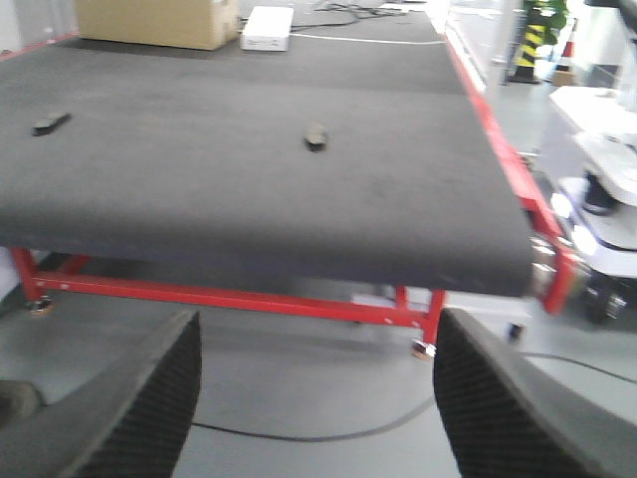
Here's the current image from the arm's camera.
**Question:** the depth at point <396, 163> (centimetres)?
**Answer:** 86.7

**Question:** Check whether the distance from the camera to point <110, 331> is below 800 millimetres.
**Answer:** Nope.

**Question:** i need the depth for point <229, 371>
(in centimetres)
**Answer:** 147.1

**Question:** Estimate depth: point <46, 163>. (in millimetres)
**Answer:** 811

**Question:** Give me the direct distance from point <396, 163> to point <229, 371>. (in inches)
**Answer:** 35.7

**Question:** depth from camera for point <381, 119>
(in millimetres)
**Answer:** 1064

